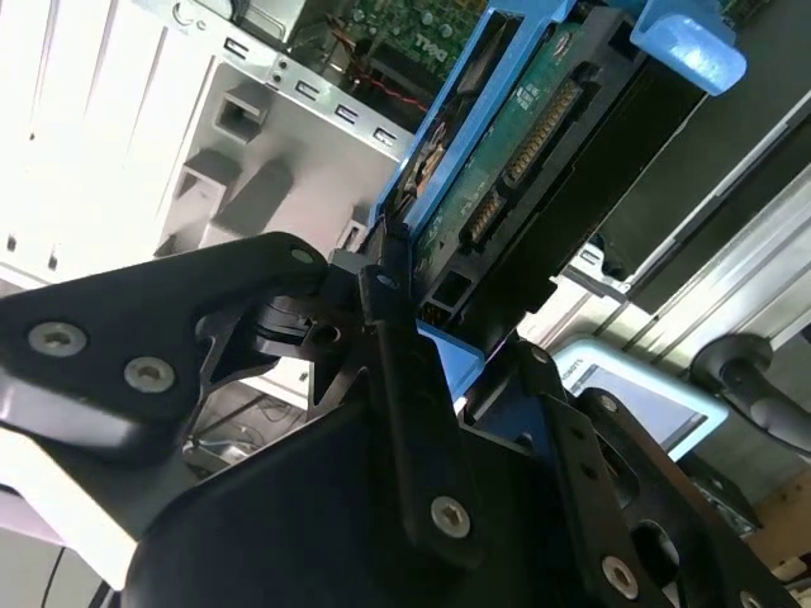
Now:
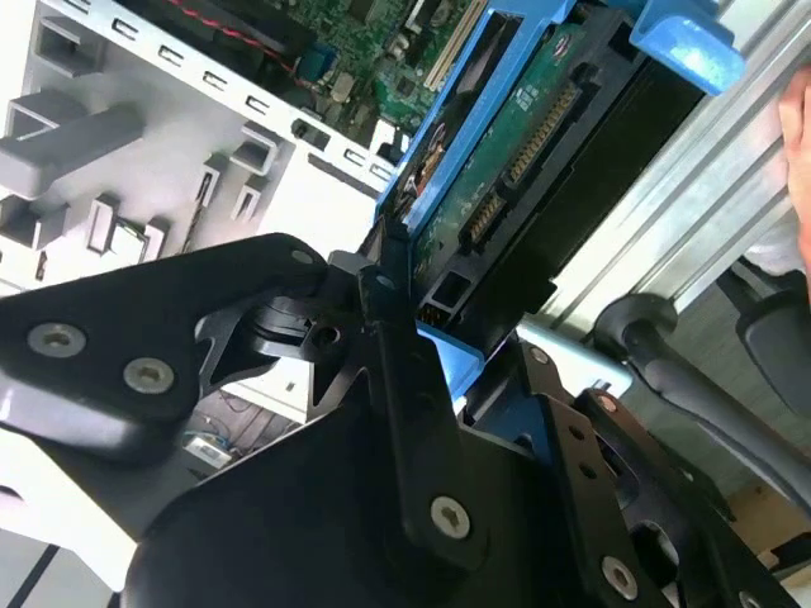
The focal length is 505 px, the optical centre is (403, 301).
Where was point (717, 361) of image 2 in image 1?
hidden
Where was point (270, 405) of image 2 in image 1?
hidden
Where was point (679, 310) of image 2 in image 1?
[775, 348]
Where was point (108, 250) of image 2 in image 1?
hidden
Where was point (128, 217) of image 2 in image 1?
hidden
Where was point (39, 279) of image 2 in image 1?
hidden
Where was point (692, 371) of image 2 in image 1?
[798, 410]
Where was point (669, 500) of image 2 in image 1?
on the gripper
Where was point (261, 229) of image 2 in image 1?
hidden
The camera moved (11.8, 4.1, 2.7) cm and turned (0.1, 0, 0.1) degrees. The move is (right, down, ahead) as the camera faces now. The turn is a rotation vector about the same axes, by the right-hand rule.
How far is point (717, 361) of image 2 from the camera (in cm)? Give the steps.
Same point in image 1: hidden, so can't triangulate
Depth by eye ≈ 152.0 cm
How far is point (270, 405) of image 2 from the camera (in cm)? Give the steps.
Same point in image 1: hidden, so can't triangulate
Depth by eye ≈ 58.9 cm
